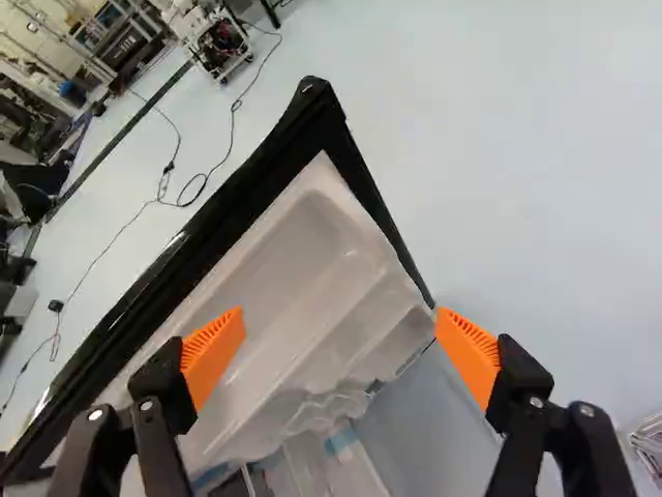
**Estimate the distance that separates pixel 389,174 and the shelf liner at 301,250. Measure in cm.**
105.4 cm

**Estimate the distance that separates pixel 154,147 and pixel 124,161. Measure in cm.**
63.2 cm

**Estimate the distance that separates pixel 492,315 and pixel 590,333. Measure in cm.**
23.9 cm

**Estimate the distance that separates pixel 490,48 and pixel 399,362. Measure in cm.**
160.3 cm

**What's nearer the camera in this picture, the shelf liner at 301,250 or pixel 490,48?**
the shelf liner at 301,250

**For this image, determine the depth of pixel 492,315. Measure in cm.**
78.6 cm

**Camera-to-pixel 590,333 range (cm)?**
67.0 cm

